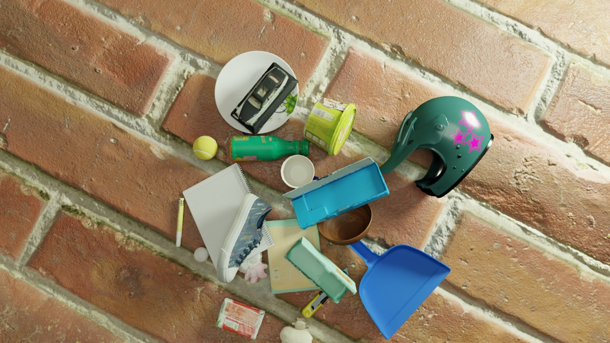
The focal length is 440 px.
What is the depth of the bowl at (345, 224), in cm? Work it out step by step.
Edges: (320, 235), (372, 215)
Real size parallel to the image plane: about 14.7 cm
Size in pixels = sqrt((372 - 320)^2 + (235 - 215)^2) = 56 px
Depth = focal length * real size / size in pixels = 440 * 14.7 / 56 = 115.5 cm
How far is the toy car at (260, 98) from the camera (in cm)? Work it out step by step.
Edges: (286, 71), (242, 125)
Real size parallel to the image plane: about 18.5 cm
Size in pixels = sqrt((286 - 242)^2 + (125 - 71)^2) = 70 px
Depth = focal length * real size / size in pixels = 440 * 18.5 / 70 = 116.3 cm
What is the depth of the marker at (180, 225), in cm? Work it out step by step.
Edges: (182, 197), (178, 247)
Real size parallel to the image plane: about 13.7 cm
Size in pixels = sqrt((182 - 178)^2 + (247 - 197)^2) = 50 px
Depth = focal length * real size / size in pixels = 440 * 13.7 / 50 = 120.6 cm
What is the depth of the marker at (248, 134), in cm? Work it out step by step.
Edges: (241, 132), (289, 119)
Real size parallel to the image plane: about 13.7 cm
Size in pixels = sqrt((289 - 241)^2 + (132 - 119)^2) = 50 px
Depth = focal length * real size / size in pixels = 440 * 13.7 / 50 = 120.6 cm
